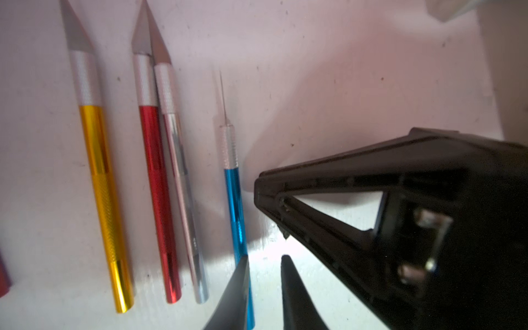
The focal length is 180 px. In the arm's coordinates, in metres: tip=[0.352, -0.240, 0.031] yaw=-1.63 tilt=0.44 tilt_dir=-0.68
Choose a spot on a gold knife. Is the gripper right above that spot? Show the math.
Gold knife: pixel (106, 205)
Going straight down, the gripper lands at: (257, 249)
Offset right in the picture ≈ -0.071 m
Offset up in the picture ≈ 0.034 m
Picture right, in the arm's axes = (cos(yaw), sin(yaw)) = (cos(-1.63), sin(-1.63)) = (-0.059, -0.998)
Picture up, in the arm's axes = (-sin(yaw), cos(yaw)) = (0.998, -0.059)
Move = offset right · picture right + offset up · picture up = -0.071 · (-0.059, -0.998) + 0.034 · (0.998, -0.059) = (0.038, 0.069) m
Goal = tip + move = (0.352, -0.240) + (0.038, 0.069) = (0.390, -0.171) m
Distance to move = √(0.038² + 0.069²) = 0.079 m
Lined up (within 0.02 m)? 0.079 ≥ 0.02, so no
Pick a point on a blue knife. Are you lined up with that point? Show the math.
Blue knife: pixel (235, 205)
Going straight down, the gripper lands at: (257, 249)
Offset right in the picture ≈ -0.013 m
Offset up in the picture ≈ 0.028 m
Picture right, in the arm's axes = (cos(yaw), sin(yaw)) = (cos(-1.63), sin(-1.63)) = (-0.059, -0.998)
Picture up, in the arm's axes = (-sin(yaw), cos(yaw)) = (0.998, -0.059)
Move = offset right · picture right + offset up · picture up = -0.013 · (-0.059, -0.998) + 0.028 · (0.998, -0.059) = (0.029, 0.011) m
Goal = tip + move = (0.352, -0.240) + (0.029, 0.011) = (0.381, -0.229) m
Distance to move = √(0.029² + 0.011²) = 0.031 m
Lined up (within 0.02 m)? 0.031 ≥ 0.02, so no
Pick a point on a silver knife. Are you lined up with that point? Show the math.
Silver knife: pixel (183, 205)
Going straight down, the gripper lands at: (257, 249)
Offset right in the picture ≈ -0.039 m
Offset up in the picture ≈ 0.030 m
Picture right, in the arm's axes = (cos(yaw), sin(yaw)) = (cos(-1.63), sin(-1.63)) = (-0.059, -0.998)
Picture up, in the arm's axes = (-sin(yaw), cos(yaw)) = (0.998, -0.059)
Move = offset right · picture right + offset up · picture up = -0.039 · (-0.059, -0.998) + 0.030 · (0.998, -0.059) = (0.032, 0.037) m
Goal = tip + move = (0.352, -0.240) + (0.032, 0.037) = (0.384, -0.203) m
Distance to move = √(0.032² + 0.037²) = 0.049 m
Lined up (within 0.02 m)? 0.049 ≥ 0.02, so no
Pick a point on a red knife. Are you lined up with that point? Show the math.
Red knife: pixel (159, 205)
Going straight down, the gripper lands at: (257, 249)
Offset right in the picture ≈ -0.049 m
Offset up in the picture ≈ 0.031 m
Picture right, in the arm's axes = (cos(yaw), sin(yaw)) = (cos(-1.63), sin(-1.63)) = (-0.059, -0.998)
Picture up, in the arm's axes = (-sin(yaw), cos(yaw)) = (0.998, -0.059)
Move = offset right · picture right + offset up · picture up = -0.049 · (-0.059, -0.998) + 0.031 · (0.998, -0.059) = (0.034, 0.047) m
Goal = tip + move = (0.352, -0.240) + (0.034, 0.047) = (0.386, -0.193) m
Distance to move = √(0.034² + 0.047²) = 0.058 m
Lined up (within 0.02 m)? 0.058 ≥ 0.02, so no
